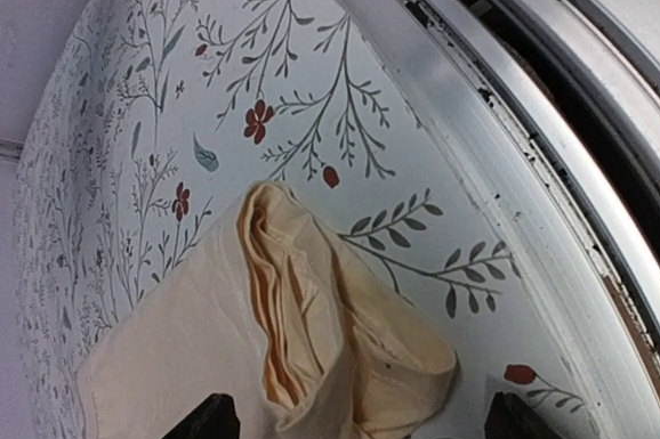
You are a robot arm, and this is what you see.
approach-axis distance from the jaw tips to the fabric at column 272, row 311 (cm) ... 3.2
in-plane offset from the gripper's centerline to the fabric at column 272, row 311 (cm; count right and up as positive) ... -2.9, 1.1
